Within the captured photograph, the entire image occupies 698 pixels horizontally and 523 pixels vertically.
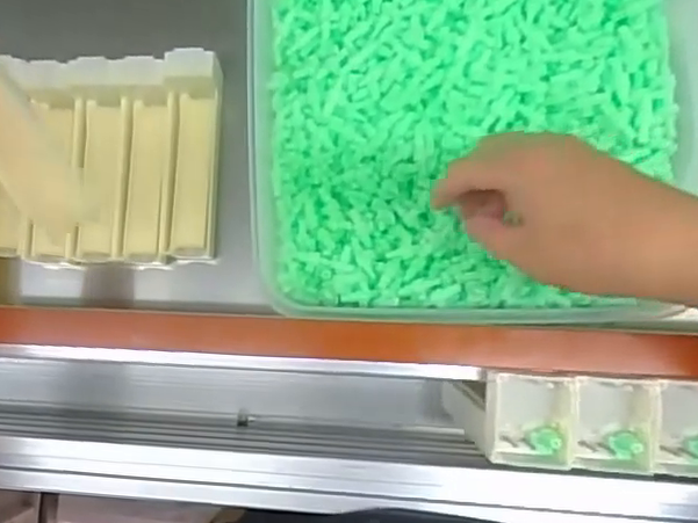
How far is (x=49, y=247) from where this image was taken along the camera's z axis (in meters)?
0.482

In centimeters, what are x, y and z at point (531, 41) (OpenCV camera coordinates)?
(10.9, -13.5, 44.5)

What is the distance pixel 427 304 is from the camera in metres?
0.409

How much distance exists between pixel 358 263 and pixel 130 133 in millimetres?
200

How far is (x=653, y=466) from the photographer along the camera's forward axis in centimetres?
33.4

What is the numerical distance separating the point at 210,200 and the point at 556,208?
0.257 meters

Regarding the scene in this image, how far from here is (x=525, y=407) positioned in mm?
346

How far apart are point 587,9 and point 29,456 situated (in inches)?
18.36

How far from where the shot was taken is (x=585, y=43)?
1.434 ft

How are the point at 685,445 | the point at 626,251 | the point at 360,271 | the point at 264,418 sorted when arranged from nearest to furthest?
the point at 626,251 < the point at 685,445 < the point at 360,271 < the point at 264,418

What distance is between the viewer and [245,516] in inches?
23.03

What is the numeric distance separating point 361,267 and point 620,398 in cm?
15.5

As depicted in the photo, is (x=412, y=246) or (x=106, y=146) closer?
(x=412, y=246)

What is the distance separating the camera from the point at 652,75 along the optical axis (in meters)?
0.423

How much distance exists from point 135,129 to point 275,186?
0.438 feet

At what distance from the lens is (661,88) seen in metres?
0.419

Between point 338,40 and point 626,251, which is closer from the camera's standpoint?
point 626,251

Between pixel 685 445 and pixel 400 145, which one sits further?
pixel 400 145

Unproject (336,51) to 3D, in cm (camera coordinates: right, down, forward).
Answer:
(-1.0, -13.3, 44.1)

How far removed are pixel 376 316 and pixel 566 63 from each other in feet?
0.621

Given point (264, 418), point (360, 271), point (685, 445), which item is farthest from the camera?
point (264, 418)

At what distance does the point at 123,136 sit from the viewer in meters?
0.483

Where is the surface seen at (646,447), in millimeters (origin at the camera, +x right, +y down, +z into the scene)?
(134, 86, 336)
